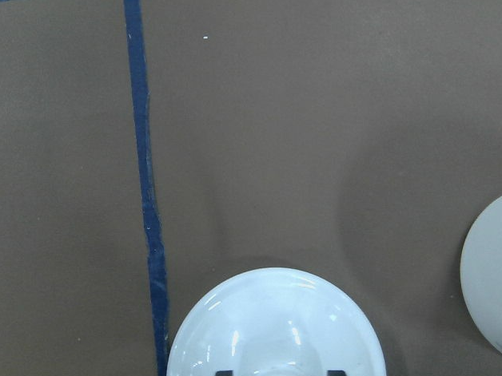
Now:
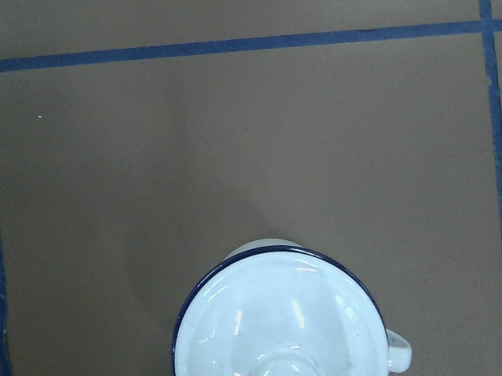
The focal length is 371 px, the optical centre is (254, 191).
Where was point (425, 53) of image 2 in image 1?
out of view
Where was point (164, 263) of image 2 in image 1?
[390, 227]
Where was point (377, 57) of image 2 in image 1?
out of view
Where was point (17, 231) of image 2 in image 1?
[181, 191]
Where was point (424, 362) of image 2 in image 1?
out of view
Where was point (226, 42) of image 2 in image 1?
out of view
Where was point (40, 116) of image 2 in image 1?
[206, 37]
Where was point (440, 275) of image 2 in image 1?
out of view
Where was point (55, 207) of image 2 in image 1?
[233, 156]
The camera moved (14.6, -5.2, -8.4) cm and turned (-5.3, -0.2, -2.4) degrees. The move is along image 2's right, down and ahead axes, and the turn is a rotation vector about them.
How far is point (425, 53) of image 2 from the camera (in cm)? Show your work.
Same point in image 1: out of view, so can't triangulate
Depth by eye: about 29.1 cm
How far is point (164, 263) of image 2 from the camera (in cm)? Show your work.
Same point in image 1: (390, 227)
Lens distortion: small
Corrected for the turn = (390, 227) rotated by (5.3, 0.2, 2.4) degrees = (390, 198)
Disparity in x = 390 - 164 = 226 px
Pixels from centre = 390 - 254 = 136 px
Depth = (focal length * move right - pixels from centre * move ahead) / disparity = (371 * 14.6 - 136 * (-8.4)) / 226 = (5416.6 - (-1142.4)) / 226 = 6559 / 226 = 29.0 cm
